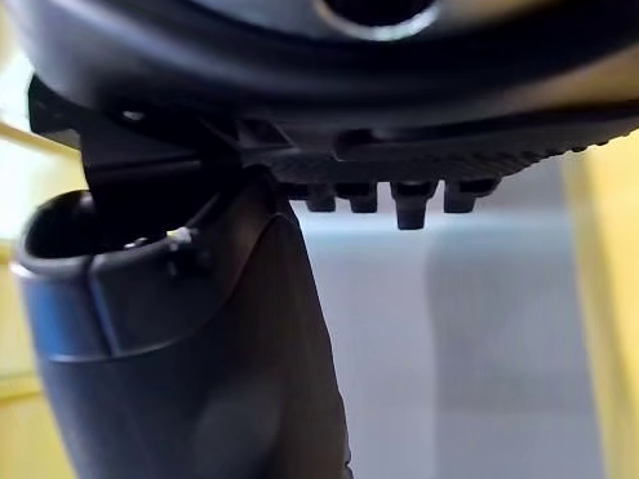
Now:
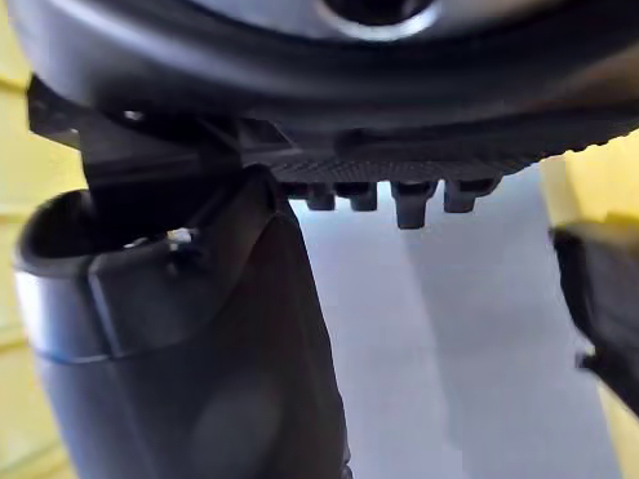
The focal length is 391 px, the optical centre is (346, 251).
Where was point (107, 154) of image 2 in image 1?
on the gripper
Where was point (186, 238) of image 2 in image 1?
on the gripper
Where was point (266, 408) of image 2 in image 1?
on the gripper
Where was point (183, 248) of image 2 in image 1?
on the gripper
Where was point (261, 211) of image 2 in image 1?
on the gripper
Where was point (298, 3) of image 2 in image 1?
moved
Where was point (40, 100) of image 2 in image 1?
on the gripper
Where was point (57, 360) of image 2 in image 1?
on the gripper
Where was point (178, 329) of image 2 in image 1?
on the gripper
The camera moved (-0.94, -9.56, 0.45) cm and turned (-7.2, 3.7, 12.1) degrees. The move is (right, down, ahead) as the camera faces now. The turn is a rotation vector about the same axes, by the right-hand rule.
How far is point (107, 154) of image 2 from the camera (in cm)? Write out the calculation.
In image 1: it moves with the camera, so can't triangulate
Depth ≈ 6.4 cm
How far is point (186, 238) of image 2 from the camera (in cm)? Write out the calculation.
In image 1: it moves with the camera, so can't triangulate
Depth ≈ 5.2 cm
